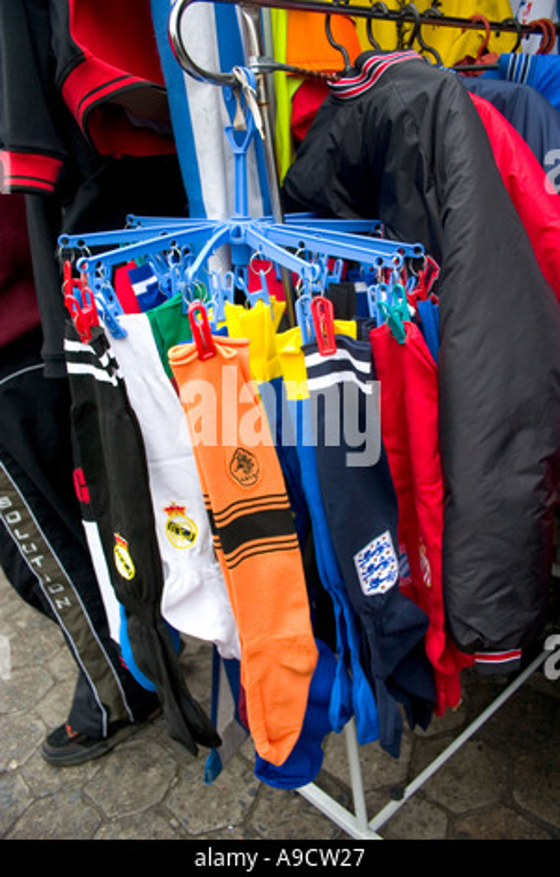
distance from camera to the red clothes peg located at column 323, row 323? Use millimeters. 902
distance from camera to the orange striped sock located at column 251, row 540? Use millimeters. 914
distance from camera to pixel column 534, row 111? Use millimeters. 1174
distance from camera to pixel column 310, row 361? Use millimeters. 908
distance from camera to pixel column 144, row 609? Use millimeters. 1001
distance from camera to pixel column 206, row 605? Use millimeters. 991
